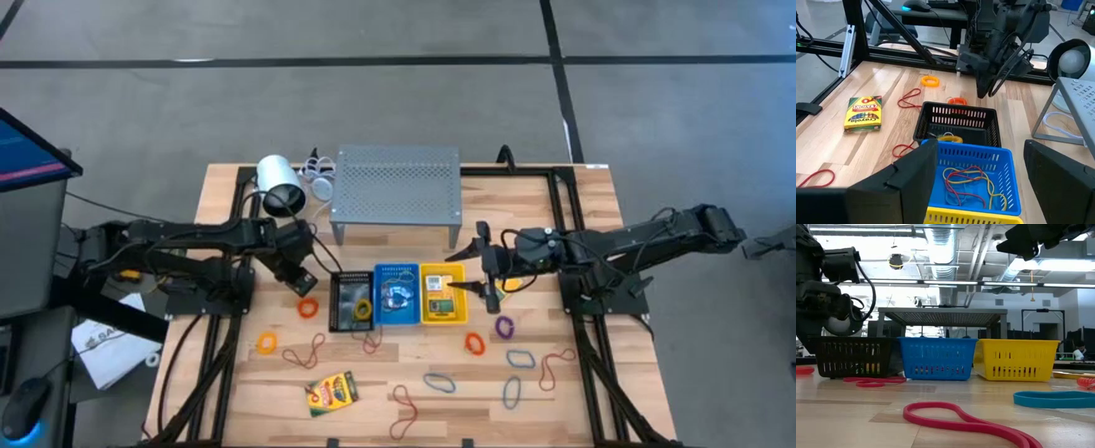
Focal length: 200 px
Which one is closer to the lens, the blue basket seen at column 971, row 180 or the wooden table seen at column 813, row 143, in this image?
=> the blue basket
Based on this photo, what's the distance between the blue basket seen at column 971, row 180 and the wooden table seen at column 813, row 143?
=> about 30.5 centimetres
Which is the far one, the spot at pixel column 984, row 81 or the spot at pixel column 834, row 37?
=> the spot at pixel column 834, row 37
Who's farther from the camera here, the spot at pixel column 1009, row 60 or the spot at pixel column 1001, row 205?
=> the spot at pixel column 1009, row 60
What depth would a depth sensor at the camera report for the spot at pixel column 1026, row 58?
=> about 41.1 centimetres
